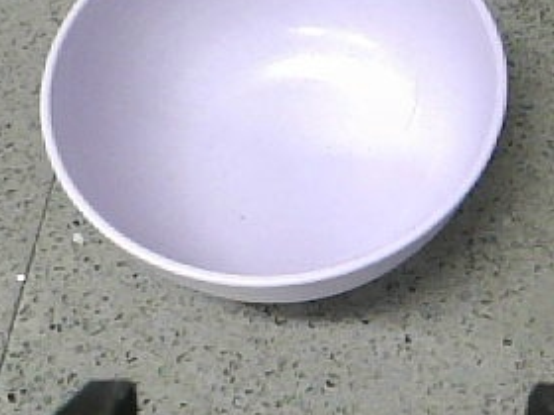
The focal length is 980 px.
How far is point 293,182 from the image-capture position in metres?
0.323

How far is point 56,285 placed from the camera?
0.323 m

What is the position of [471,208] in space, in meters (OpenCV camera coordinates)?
(0.065, 0.000, 0.323)

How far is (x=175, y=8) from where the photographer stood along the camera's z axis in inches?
12.85

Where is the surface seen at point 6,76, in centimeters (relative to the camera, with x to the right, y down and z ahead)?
(-9.9, -4.8, 36.9)

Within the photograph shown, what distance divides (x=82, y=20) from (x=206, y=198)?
0.067 m

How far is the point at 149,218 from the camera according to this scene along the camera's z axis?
11.67 inches

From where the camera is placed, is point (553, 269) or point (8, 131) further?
point (8, 131)

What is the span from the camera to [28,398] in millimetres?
305

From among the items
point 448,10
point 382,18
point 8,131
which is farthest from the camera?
point 8,131

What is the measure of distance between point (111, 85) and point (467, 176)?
11.9cm

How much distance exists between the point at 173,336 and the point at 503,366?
10.3 centimetres

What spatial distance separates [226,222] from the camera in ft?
1.029

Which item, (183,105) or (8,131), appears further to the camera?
(8,131)

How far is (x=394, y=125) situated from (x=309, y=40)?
0.044 m

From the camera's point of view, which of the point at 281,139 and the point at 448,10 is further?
the point at 281,139

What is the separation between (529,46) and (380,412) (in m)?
0.149

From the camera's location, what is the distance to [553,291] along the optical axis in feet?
1.007

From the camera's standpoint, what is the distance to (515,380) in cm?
29.3

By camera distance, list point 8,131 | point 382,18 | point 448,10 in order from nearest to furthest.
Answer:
point 448,10 → point 382,18 → point 8,131

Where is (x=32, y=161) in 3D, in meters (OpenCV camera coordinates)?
(-0.085, -0.016, 0.348)

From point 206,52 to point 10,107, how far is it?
0.078 m

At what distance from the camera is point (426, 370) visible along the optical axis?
29.8cm
